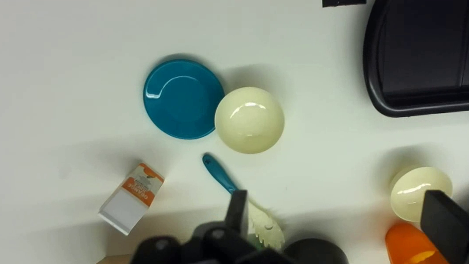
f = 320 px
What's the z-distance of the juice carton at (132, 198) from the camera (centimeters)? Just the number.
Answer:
36.6
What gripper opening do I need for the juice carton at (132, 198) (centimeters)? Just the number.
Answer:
4.1
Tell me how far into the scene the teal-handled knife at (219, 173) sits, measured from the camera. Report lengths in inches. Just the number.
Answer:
17.0
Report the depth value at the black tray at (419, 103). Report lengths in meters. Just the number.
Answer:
0.392
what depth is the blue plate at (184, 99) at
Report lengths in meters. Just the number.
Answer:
0.397
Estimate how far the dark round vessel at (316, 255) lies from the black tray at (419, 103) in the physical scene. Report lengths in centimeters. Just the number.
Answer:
23.7
